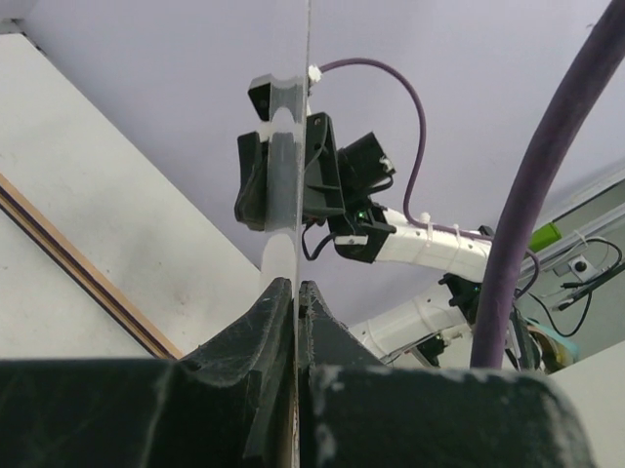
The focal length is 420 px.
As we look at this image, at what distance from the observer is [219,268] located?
2.659ft

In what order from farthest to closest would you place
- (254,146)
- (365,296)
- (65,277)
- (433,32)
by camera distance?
(365,296), (433,32), (65,277), (254,146)

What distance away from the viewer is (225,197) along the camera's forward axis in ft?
3.038

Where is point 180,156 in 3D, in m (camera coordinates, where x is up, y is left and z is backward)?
(0.162, 0.276, -0.883)

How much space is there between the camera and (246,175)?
0.400 m

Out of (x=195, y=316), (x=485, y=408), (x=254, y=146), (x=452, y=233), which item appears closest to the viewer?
(x=485, y=408)

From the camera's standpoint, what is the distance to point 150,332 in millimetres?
560

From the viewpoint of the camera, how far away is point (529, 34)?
2.510 ft

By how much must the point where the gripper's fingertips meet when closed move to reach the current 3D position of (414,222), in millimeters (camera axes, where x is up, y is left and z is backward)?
(34, -142, -419)

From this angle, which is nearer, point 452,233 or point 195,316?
point 452,233

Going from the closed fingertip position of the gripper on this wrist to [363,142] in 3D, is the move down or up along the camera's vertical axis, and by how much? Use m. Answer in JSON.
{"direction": "up", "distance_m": 0.121}

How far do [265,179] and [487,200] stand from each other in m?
0.650

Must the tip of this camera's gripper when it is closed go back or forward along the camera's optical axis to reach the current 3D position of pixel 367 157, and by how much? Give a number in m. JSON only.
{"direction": "forward", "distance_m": 0.327}

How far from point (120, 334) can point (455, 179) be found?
69.3cm

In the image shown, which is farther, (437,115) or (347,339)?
(437,115)

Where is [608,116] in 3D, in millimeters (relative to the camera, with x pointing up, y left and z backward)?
(235, -592, -839)

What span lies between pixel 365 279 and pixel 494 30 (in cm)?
57.9

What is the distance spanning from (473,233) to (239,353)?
58.1 centimetres

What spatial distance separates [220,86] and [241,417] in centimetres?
84.4

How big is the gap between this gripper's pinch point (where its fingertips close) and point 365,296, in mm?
917

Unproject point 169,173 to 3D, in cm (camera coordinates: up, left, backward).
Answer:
(13.0, 30.5, -89.9)

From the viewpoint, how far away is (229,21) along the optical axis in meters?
0.767

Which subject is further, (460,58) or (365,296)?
(365,296)

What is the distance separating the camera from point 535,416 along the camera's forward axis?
31 millimetres

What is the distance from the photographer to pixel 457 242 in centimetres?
58.3

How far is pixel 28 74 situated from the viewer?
26.86 inches

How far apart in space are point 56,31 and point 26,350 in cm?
63.3
